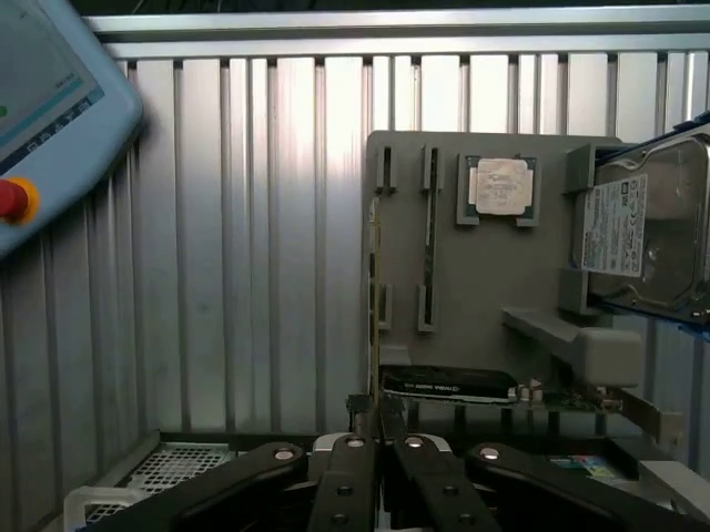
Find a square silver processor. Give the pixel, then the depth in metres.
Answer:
[500, 184], 0.338 metres

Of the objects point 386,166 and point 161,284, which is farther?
point 161,284

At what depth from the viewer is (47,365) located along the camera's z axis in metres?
0.38

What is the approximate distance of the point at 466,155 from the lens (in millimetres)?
341

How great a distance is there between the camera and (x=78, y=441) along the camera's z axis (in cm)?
38.0

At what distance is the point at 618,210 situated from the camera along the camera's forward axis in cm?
28.2

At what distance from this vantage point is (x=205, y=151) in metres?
0.37

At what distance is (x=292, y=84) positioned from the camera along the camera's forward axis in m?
0.36

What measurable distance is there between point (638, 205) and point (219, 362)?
331mm

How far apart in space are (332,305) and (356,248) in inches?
2.03

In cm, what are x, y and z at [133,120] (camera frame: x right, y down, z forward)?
(-17.1, -11.7, 33.6)

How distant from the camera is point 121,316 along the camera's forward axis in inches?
14.78

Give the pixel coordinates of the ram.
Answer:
(373, 331)

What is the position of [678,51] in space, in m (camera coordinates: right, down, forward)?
(0.263, -0.179, 0.351)

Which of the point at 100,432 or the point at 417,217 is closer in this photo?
the point at 417,217

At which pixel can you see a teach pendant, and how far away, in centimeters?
(46, 99), 33.5 centimeters

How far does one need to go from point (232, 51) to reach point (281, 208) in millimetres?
137

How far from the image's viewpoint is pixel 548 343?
0.885ft

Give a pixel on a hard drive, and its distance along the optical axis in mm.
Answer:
(643, 222), 254 mm

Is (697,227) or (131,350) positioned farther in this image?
(131,350)

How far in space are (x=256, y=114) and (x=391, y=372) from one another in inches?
9.32
